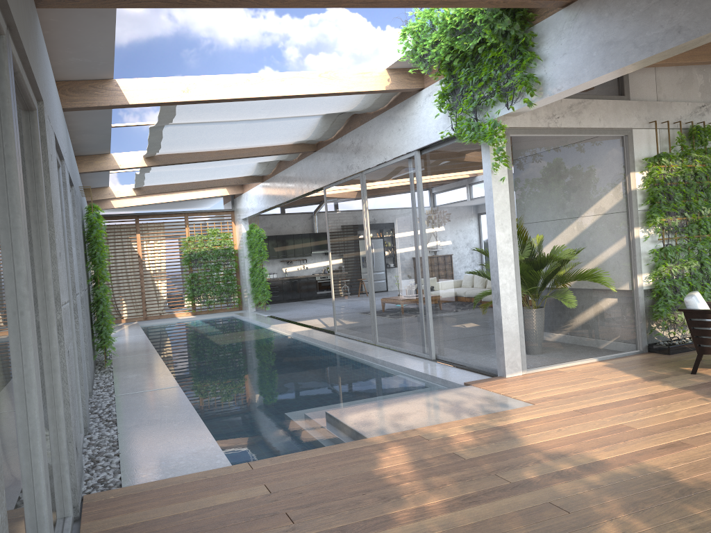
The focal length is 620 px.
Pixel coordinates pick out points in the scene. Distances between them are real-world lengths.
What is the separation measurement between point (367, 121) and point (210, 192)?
29.8 ft

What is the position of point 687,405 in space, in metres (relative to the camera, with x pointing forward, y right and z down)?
(4.97, 2.68, 1.12)

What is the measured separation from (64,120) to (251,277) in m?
12.0

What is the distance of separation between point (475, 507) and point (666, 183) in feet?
17.7

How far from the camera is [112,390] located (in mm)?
7537

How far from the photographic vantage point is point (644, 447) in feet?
13.4

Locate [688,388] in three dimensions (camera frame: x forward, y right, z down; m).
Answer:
(5.51, 2.98, 1.09)

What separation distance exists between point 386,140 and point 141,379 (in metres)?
4.67

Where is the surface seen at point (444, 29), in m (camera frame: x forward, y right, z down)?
(6.03, 0.87, -2.32)

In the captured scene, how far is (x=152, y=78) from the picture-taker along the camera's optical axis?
21.1 feet

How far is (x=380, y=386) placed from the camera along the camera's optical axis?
6.95 metres

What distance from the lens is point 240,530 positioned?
3.29 m

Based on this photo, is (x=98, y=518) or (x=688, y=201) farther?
(x=688, y=201)

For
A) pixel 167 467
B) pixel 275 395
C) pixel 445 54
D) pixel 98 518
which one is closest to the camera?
pixel 98 518

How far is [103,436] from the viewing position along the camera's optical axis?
543cm

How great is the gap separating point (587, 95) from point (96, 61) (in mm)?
5192

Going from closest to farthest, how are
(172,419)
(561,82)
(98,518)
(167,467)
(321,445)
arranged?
(98,518)
(167,467)
(321,445)
(561,82)
(172,419)

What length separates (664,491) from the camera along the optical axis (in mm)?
3368

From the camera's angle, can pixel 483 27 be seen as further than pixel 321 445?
Yes

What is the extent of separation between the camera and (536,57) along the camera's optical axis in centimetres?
567

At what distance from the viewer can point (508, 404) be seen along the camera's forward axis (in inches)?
214

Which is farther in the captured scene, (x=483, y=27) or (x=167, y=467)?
(x=483, y=27)

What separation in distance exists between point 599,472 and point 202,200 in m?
16.4
